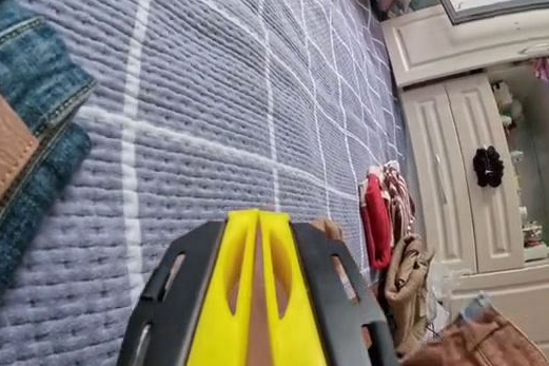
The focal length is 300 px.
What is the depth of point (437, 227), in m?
2.24
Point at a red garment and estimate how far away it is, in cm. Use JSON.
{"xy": [375, 217], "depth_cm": 112.6}
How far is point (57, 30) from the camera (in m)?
0.23
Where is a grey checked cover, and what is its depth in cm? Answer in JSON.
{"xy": [235, 59], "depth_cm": 50.3}
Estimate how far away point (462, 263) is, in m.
2.12
